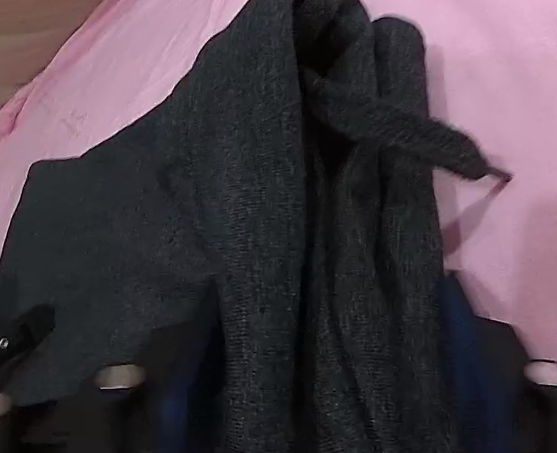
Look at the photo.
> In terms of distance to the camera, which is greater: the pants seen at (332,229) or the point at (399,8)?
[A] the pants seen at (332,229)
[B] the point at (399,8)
B
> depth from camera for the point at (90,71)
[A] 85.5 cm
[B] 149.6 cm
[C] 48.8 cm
C
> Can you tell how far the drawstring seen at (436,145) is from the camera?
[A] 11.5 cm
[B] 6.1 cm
A
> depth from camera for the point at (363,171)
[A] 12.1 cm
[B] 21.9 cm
A
